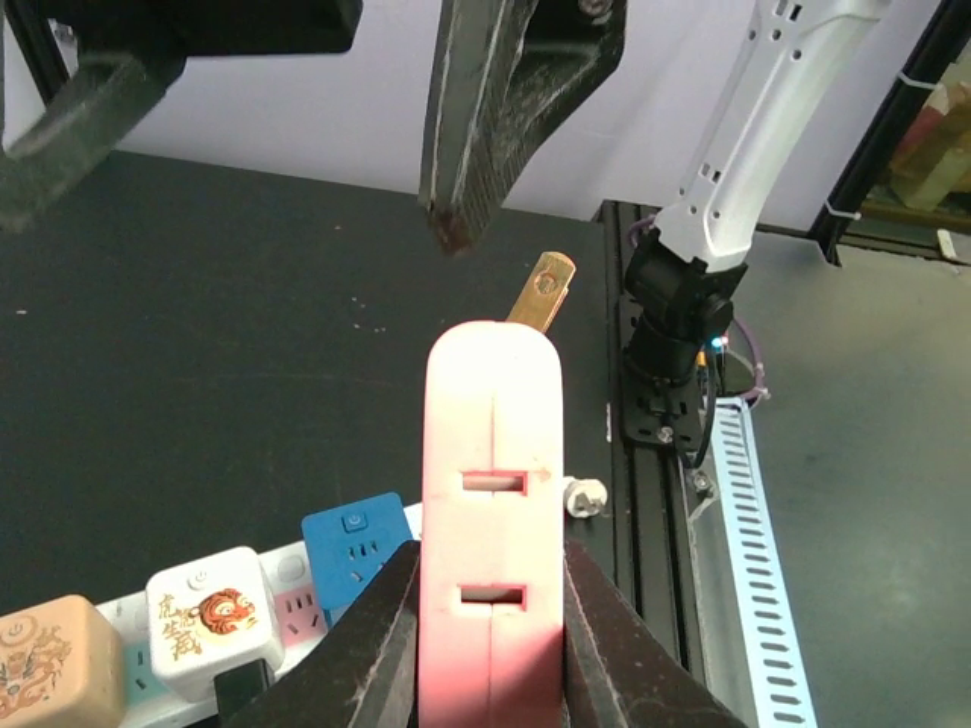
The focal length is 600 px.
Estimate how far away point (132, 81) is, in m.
0.145
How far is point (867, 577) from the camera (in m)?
0.456
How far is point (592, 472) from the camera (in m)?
0.496
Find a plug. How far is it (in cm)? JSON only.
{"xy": [62, 658], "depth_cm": 28.2}
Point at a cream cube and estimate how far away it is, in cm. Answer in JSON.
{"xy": [210, 605], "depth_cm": 30.6}
